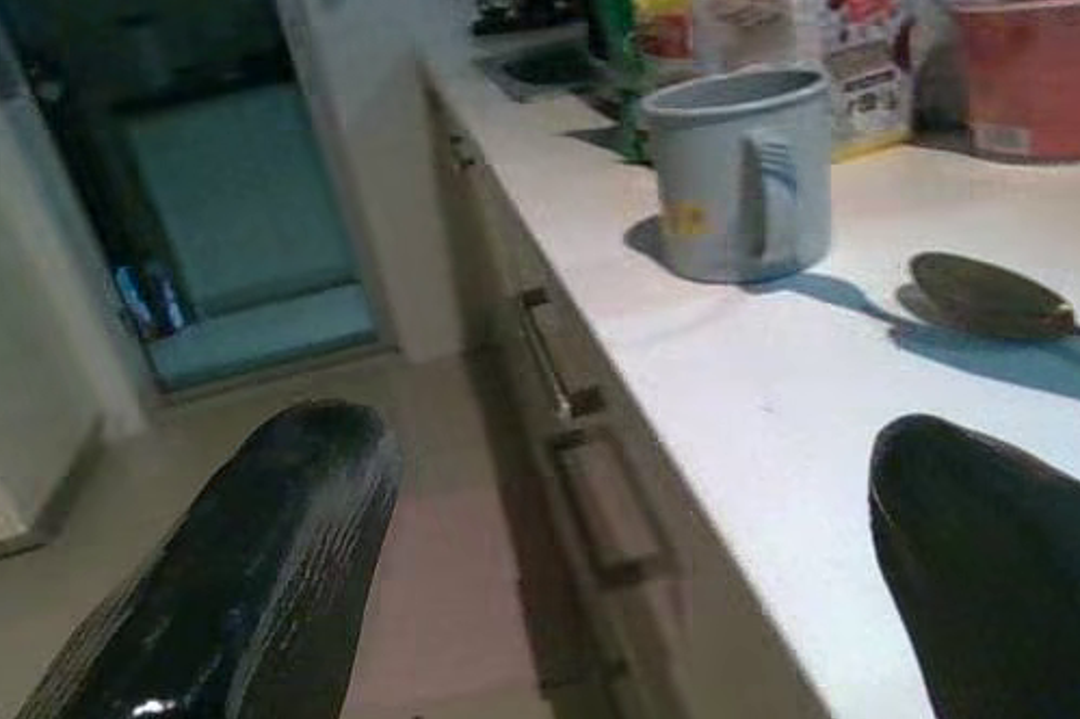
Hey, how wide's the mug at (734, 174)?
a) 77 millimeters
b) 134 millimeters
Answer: a
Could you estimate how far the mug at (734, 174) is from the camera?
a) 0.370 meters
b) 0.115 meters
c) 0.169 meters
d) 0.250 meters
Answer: a
